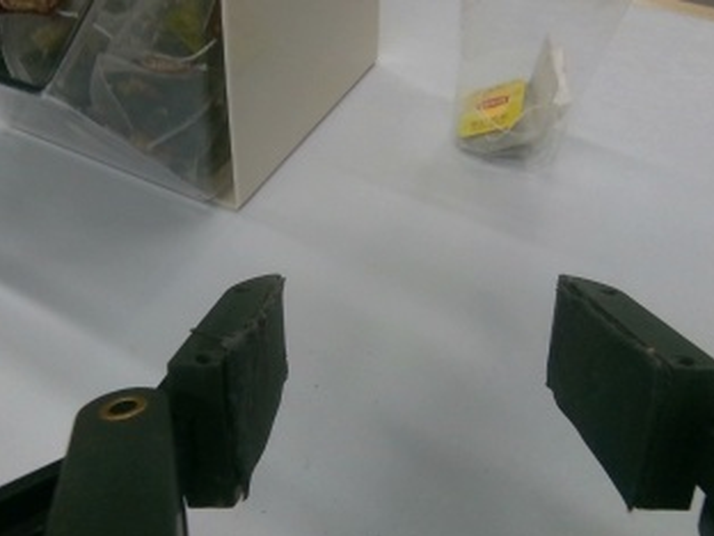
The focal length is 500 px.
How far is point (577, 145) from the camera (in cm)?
22.4
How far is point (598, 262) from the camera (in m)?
0.184
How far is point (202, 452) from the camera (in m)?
0.071
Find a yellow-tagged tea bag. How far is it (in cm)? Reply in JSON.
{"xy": [511, 108], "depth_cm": 19.1}
